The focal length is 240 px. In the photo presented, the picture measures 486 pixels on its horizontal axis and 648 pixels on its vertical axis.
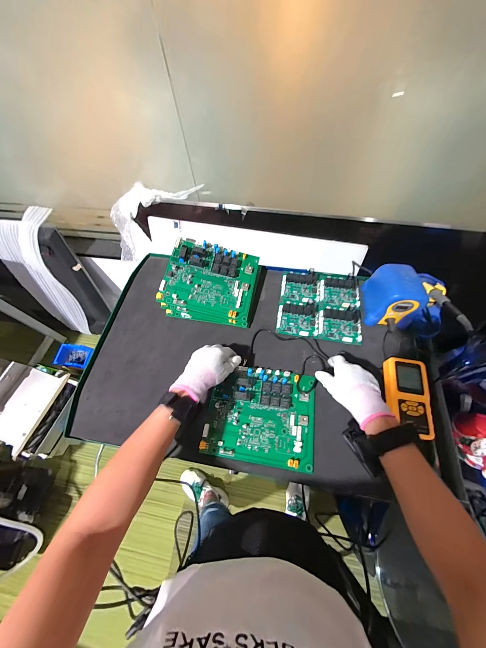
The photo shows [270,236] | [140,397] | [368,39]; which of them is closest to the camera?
[140,397]

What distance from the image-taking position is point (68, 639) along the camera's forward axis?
0.660ft

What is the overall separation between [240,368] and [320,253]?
58.9cm

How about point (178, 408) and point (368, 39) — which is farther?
point (368, 39)

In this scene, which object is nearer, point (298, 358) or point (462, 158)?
point (298, 358)

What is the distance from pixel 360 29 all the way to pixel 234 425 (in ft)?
6.548

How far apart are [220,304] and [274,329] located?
0.450 ft

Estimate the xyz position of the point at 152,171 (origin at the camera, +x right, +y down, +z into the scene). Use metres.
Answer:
(-0.622, -1.041, 1.639)

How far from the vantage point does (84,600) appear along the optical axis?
0.220 metres

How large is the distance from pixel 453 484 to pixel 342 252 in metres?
0.683

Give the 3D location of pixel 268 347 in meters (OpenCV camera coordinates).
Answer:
(0.057, 0.052, 0.534)

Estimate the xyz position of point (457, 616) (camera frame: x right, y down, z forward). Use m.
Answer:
(0.211, 0.287, 0.235)

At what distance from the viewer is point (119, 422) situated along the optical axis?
45.2 centimetres

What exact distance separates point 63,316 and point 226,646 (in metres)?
1.575

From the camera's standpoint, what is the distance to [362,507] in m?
0.758

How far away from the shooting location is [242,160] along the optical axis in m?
0.899

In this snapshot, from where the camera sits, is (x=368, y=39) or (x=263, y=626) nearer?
(x=263, y=626)

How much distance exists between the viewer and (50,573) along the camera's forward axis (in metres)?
0.217

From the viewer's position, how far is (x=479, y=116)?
0.933m

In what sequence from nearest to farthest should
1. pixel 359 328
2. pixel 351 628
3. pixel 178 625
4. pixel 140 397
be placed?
pixel 178 625, pixel 351 628, pixel 140 397, pixel 359 328

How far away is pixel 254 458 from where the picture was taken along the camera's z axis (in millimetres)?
429

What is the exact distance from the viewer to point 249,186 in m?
0.924

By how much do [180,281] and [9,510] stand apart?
131.4 cm
